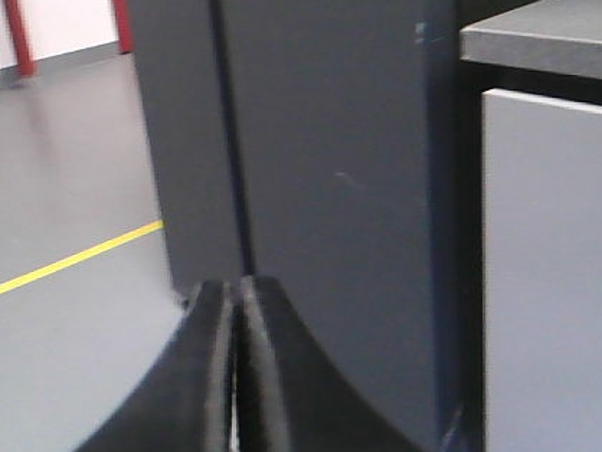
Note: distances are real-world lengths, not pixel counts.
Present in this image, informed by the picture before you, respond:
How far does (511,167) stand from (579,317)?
0.616 ft

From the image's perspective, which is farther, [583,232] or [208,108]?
[208,108]

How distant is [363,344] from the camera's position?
120.6cm

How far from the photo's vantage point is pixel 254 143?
1262 mm

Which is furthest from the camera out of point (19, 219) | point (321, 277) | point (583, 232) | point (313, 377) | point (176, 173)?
point (19, 219)

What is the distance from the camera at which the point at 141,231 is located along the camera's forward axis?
236.0 centimetres

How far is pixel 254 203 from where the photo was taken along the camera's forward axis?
1.345 metres

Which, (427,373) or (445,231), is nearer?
(445,231)

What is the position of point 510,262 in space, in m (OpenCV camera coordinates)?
(0.253, 0.042, 0.912)

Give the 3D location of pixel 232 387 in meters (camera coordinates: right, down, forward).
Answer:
(-0.009, 0.021, 0.094)

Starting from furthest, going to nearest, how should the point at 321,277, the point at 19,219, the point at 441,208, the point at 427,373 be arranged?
the point at 19,219, the point at 321,277, the point at 427,373, the point at 441,208

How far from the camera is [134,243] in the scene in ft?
7.477

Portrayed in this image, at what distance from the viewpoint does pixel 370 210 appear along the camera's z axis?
1.068 meters

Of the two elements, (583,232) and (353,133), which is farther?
(353,133)

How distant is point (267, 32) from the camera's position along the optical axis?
120.1 cm

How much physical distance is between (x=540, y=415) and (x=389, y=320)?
24.1cm

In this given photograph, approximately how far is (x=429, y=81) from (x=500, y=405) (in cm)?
45.8

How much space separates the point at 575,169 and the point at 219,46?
747 millimetres

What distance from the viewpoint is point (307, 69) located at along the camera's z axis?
105.5cm

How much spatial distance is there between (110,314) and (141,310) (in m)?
0.085

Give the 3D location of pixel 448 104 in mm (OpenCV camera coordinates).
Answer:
(183, -153, 901)

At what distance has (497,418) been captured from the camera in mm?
1047

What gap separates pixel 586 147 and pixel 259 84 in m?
0.635
